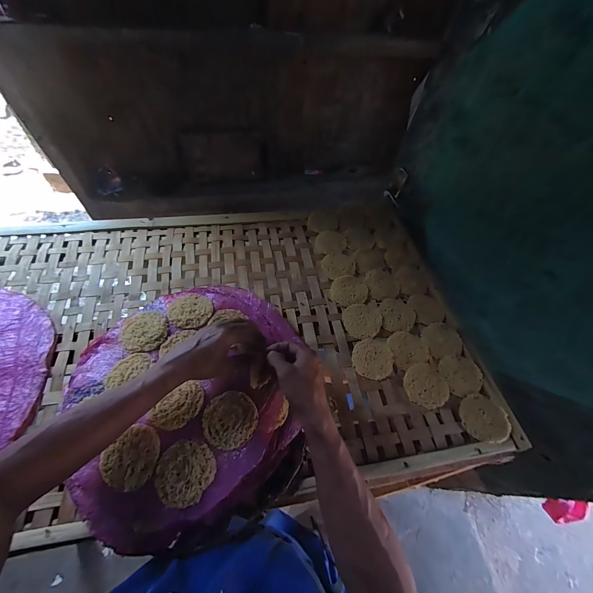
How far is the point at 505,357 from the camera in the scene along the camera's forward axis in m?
0.654

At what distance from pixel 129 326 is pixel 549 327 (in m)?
0.783

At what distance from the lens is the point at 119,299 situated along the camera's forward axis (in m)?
0.574

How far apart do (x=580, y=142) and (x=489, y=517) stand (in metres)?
1.420

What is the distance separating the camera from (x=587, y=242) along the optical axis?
18.00 inches

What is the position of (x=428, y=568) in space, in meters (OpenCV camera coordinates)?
(0.491, 1.011, 1.043)

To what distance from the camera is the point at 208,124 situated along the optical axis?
2.634 feet

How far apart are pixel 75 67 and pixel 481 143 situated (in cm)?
91.6

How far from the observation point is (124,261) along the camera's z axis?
62.8 centimetres

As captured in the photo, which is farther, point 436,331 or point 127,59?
point 127,59

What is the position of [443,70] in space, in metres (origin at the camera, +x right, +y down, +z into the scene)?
(0.280, -0.431, 0.534)

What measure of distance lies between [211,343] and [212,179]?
2.236 ft

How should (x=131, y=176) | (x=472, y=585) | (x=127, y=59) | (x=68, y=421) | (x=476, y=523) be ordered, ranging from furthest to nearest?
(x=476, y=523)
(x=472, y=585)
(x=131, y=176)
(x=127, y=59)
(x=68, y=421)

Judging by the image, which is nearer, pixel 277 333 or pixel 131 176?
pixel 277 333

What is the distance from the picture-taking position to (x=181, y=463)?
1.246 feet

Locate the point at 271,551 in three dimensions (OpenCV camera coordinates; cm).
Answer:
(-3.2, 33.0, 36.2)

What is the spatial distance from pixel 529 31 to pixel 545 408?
70.2 centimetres

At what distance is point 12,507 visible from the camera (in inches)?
10.81

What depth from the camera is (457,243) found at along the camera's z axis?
0.641 metres

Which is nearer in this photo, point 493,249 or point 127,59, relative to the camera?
point 493,249

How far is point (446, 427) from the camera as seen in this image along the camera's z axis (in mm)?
485

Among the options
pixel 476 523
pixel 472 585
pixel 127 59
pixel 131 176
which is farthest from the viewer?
pixel 476 523

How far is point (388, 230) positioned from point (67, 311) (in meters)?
0.732
